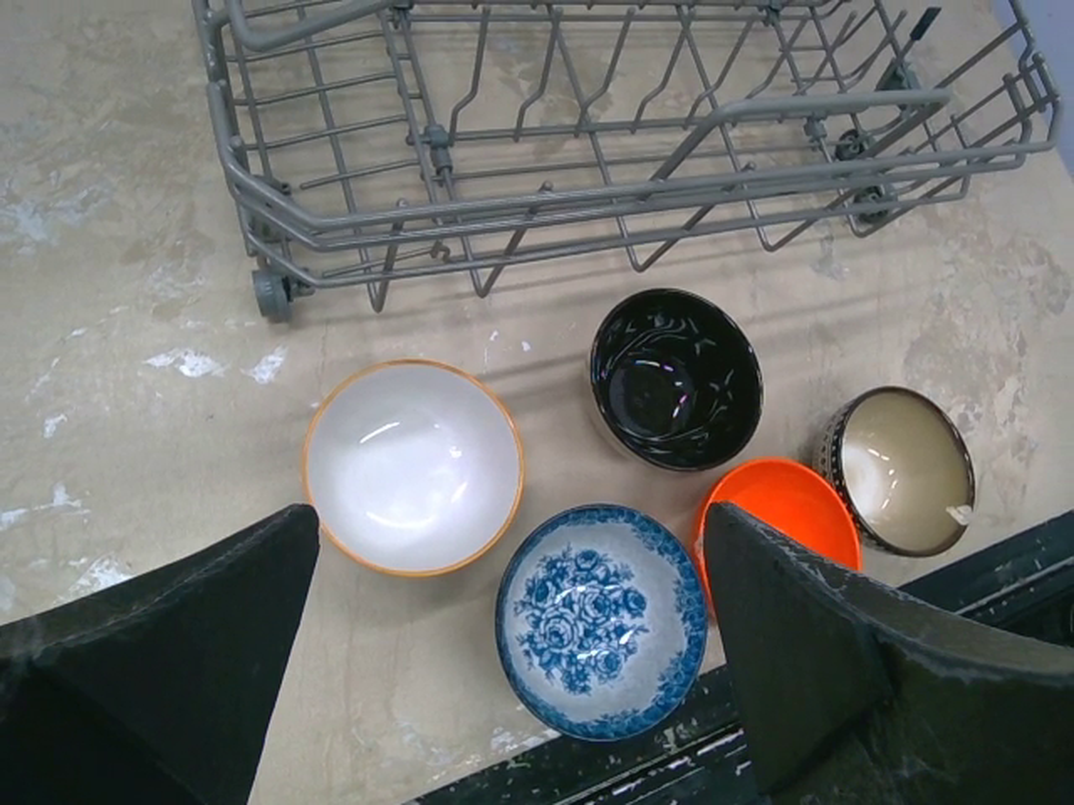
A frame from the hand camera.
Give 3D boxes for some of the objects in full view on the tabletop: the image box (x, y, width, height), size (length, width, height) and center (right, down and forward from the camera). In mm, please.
1. black bowl: [589, 288, 175, 183]; [110, 93, 60]; [81, -12, 416] mm

